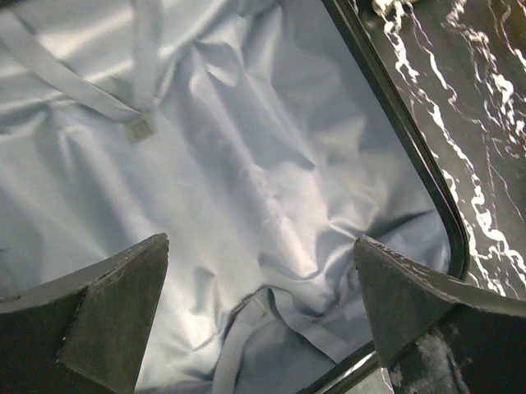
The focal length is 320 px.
Where in the image can you see a buckle? Answer 'null' if you can't see it.
=> [138, 126]
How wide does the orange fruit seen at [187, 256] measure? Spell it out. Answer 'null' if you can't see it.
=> null
